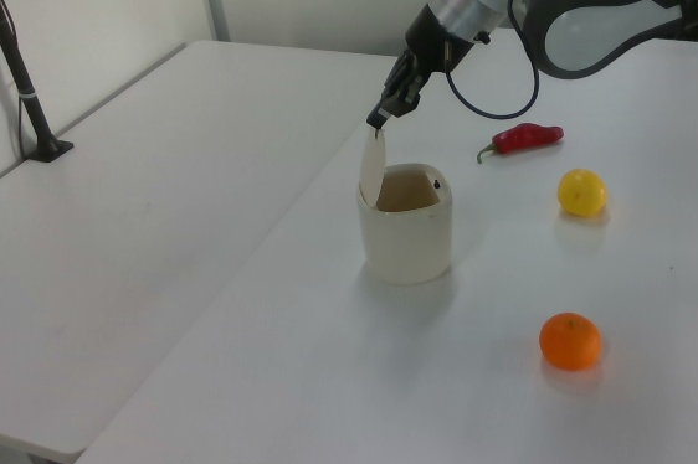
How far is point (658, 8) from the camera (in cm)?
74.4
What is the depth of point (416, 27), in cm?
89.1
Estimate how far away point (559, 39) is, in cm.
75.8
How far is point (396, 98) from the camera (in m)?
0.904
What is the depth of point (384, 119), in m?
0.980
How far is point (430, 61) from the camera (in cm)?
89.3
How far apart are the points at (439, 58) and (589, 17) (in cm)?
20.1
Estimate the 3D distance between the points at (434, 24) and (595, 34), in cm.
20.3
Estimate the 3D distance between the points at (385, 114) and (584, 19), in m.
0.310
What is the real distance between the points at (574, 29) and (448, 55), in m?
0.179
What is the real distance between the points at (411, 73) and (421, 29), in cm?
5.4
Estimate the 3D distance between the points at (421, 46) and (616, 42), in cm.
23.1
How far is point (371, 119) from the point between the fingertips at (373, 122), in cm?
1.7
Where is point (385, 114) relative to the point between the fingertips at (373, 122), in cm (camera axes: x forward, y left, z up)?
-2.6, -1.7, 0.6
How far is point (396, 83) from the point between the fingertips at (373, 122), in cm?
8.0
